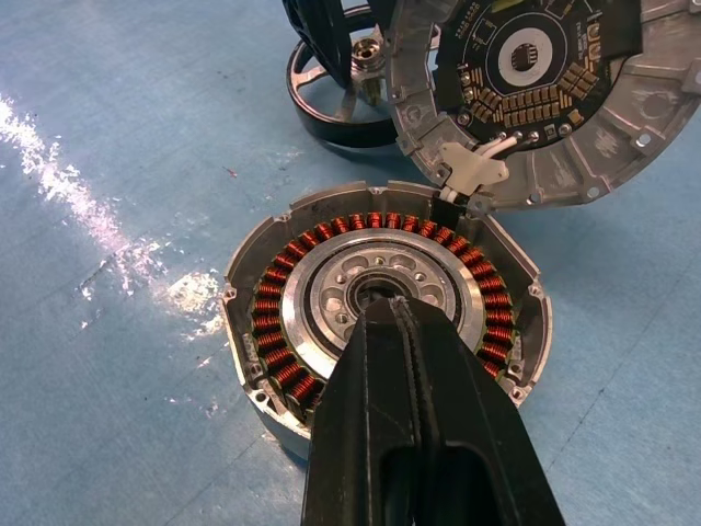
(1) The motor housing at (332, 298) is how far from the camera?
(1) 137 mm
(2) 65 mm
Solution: 1
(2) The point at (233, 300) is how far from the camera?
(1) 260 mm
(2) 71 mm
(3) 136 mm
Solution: 3
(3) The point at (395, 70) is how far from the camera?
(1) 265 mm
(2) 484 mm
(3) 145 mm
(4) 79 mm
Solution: 3
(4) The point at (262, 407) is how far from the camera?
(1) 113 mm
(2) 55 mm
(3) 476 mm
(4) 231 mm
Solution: 1
